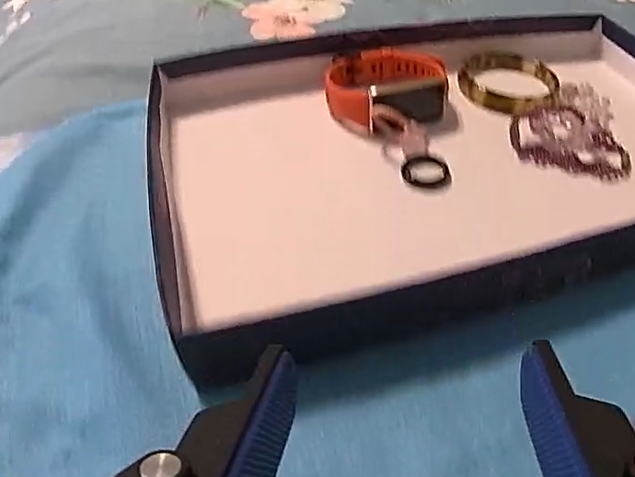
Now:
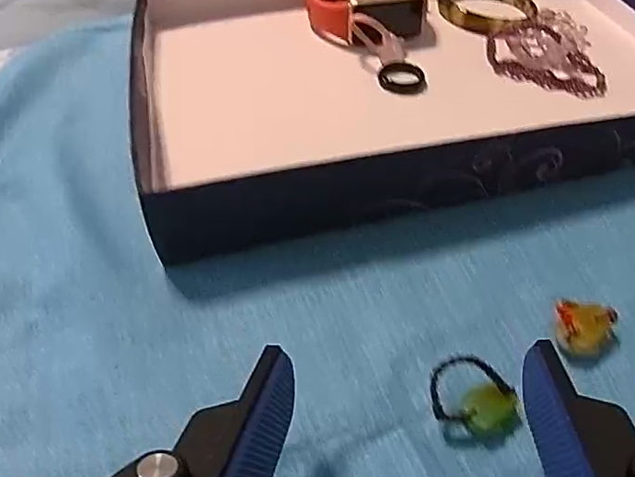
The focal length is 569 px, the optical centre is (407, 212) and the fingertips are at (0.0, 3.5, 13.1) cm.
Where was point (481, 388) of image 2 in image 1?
out of view
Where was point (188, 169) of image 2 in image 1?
[215, 300]
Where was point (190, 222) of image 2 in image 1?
[223, 353]
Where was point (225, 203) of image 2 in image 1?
[258, 336]
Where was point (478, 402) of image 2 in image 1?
out of view
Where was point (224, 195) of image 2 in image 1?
[256, 332]
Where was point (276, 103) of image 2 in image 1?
[299, 207]
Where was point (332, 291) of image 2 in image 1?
[367, 414]
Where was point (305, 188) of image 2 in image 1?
[337, 315]
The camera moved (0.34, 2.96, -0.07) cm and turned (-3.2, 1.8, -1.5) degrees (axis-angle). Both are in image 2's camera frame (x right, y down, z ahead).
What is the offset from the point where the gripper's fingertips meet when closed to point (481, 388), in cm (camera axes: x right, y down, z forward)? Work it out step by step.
Same point in image 1: out of view, so can't triangulate
Estimated depth ≈ 14.8 cm
Right of the camera ≈ 2.0 cm
Down from the camera ≈ 4.8 cm
From the fingertips = (right, down, depth) - fingertips = (2.0, 4.8, 14.8) - (0.0, 3.5, 13.1) = (2.0, 1.3, 1.7) cm
Between the fingers? maybe
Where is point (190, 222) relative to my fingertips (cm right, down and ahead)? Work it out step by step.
Same point in image 1: (223, 353)
Lens distortion: too large to triangulate
Estimated depth ≈ 16.4 cm
Right of the camera ≈ -6.6 cm
Down from the camera ≈ 0.3 cm
From the fingertips = (right, down, depth) - fingertips = (-6.6, 0.3, 16.4) - (0.0, 3.5, 13.1) = (-6.6, -3.2, 3.3) cm
Between the fingers? no
